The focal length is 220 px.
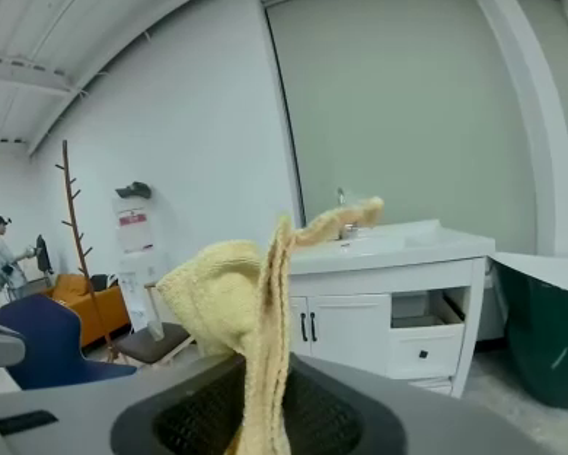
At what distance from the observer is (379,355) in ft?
2.40

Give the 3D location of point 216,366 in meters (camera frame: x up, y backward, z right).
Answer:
(-0.059, -0.080, -0.029)

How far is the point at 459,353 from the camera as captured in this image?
64.3 centimetres

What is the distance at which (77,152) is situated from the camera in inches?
72.12

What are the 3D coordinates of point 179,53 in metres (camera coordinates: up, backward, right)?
(1.360, -1.361, -0.771)

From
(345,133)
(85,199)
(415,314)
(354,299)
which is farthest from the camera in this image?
(85,199)

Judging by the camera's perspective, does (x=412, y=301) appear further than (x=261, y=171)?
No

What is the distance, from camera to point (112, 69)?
1.57 meters

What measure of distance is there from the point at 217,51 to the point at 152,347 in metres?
1.89

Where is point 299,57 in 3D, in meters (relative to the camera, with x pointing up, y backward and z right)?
(1.124, -1.277, 0.113)

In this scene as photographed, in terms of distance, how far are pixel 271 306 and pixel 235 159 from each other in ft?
4.45

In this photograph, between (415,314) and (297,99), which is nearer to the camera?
(415,314)

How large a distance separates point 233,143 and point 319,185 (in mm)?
596

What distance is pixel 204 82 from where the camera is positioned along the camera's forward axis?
1.33m

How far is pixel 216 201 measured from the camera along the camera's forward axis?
1.40 m

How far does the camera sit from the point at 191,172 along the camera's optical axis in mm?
1428

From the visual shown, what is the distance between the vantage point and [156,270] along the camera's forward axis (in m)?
1.45

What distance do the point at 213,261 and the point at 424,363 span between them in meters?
0.96

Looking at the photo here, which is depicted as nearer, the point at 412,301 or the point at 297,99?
the point at 412,301

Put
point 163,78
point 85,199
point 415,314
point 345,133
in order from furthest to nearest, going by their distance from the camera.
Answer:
point 85,199
point 163,78
point 345,133
point 415,314

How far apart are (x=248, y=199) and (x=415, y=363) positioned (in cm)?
119.8

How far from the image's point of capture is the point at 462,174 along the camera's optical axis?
1.09 m

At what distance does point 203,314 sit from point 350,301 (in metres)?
0.73
